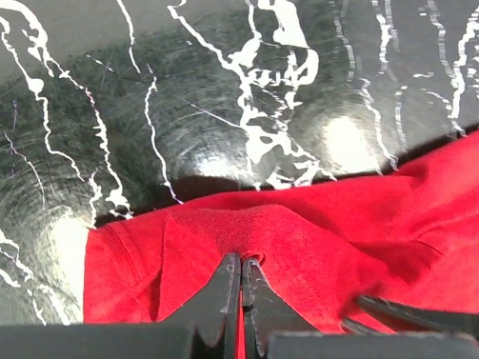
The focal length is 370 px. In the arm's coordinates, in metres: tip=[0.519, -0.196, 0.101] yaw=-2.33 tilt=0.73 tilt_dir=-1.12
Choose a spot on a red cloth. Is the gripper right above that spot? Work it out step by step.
Red cloth: at (448, 232)
Spot straight below the gripper: (223, 245)
Error right in the picture ≈ 0.174 m
Error up in the picture ≈ -0.012 m (measured parallel to the ground, though from here the point appears above the landing spot)
Picture right, in the arm's axes = (cos(yaw), sin(yaw)) = (cos(-2.33), sin(-2.33)) = (-0.688, -0.725)
Picture up, in the arm's axes = (-sin(yaw), cos(yaw)) = (0.725, -0.688)
Move = error right × picture right + error up × picture up = 0.174 × (-0.688, -0.725) + (-0.012) × (0.725, -0.688) = (-0.128, -0.118) m
Goal = tip + move = (0.519, -0.196) + (-0.128, -0.118) = (0.391, -0.314) m
Length of the move = √((-0.128)² + (-0.118)²) = 0.174 m
Lined up (within 0.02 m)? 0.174 ≥ 0.02, so no
